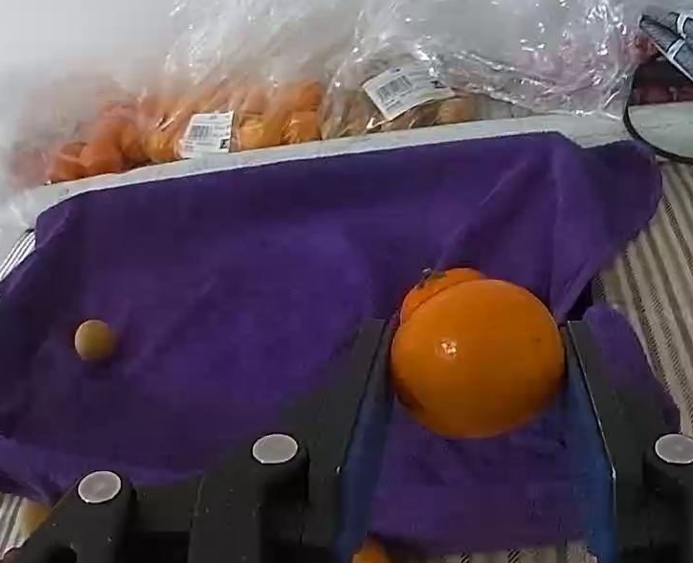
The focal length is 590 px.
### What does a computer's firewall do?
It monitors network traffic and blocks connections that its rules don't allow.

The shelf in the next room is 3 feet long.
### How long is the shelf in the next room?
3 feet

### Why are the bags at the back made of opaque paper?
They aren't; the bags at the back look like clear plastic.

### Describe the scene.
A gripper with dark jaws holds a round orange fruit above a purple cloth, with another orange fruit just behind it. A small brownish round object lies on the left of the cloth. Clear plastic bags with white labels, some holding orange fruit, sit along the back.

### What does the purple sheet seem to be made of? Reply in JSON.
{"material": "fabric"}

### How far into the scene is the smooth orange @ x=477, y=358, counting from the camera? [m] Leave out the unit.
0.101

